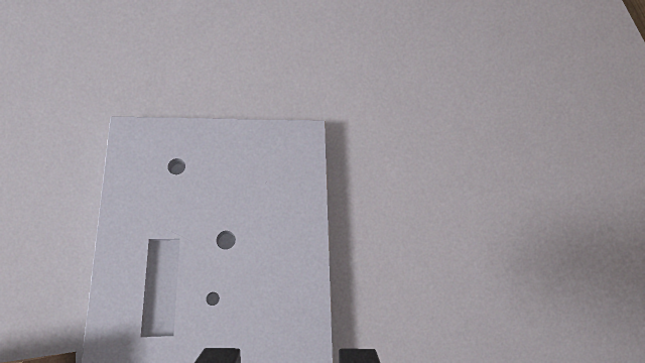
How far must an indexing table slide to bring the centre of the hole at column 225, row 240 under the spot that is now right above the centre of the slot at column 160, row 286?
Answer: 1.5 inches
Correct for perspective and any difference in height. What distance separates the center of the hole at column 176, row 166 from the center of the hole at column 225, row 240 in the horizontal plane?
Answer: 1.9 inches
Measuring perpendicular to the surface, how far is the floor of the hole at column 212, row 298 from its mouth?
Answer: 0.3 inches
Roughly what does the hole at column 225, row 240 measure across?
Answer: 0.4 inches
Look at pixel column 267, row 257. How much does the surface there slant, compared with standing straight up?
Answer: 90°
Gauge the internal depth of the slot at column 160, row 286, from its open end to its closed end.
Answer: 0.2 inches
